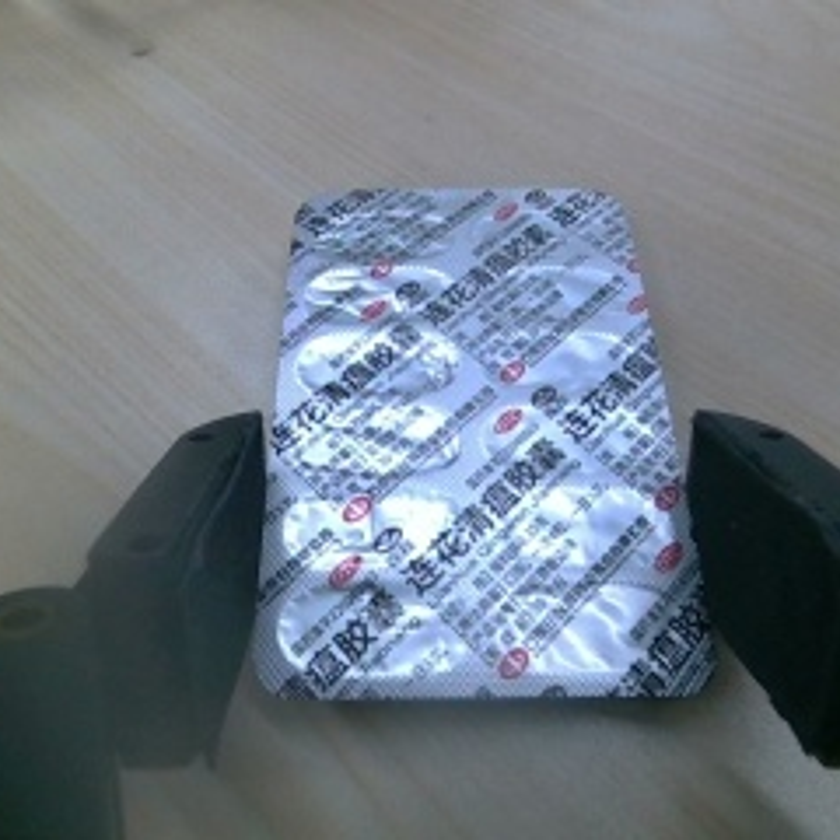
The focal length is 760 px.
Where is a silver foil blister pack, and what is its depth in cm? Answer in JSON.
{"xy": [477, 558], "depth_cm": 8.9}
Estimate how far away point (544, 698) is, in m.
0.09
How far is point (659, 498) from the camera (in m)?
0.09
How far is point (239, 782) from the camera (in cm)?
9.9
